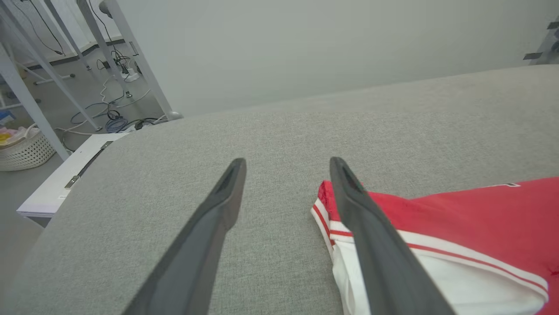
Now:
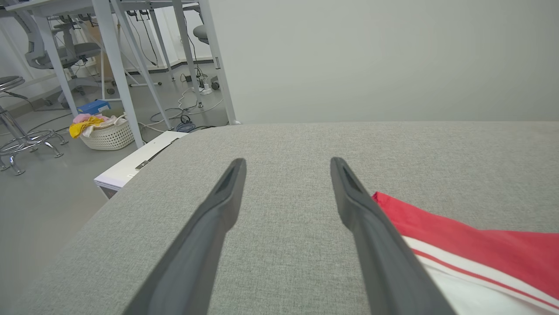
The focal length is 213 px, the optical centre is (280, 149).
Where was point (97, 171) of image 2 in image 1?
[20, 198]
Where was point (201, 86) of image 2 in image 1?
[125, 72]
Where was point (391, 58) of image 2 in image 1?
[324, 25]
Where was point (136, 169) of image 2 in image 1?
[66, 187]
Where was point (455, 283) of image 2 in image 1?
hidden
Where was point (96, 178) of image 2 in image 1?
[19, 208]
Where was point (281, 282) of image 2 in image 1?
[246, 295]
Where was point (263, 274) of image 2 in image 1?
[227, 292]
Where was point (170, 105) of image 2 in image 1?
[92, 100]
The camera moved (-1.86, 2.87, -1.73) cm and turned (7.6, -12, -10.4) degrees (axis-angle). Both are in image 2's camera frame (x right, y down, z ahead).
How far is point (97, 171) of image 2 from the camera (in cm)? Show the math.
Same point in image 1: (20, 198)
Lens distortion: too large to triangulate
Depth by eye ≈ 108.9 cm
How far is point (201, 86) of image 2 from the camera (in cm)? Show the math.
Same point in image 1: (125, 72)
Lens distortion: small
Without the rotation = (125, 72) rotated by (-7.6, 12, 10.4) degrees = (200, 90)
Parallax in y = 90 − 86 = 4 px, too small to triangulate
Depth by eye ≈ 197.7 cm
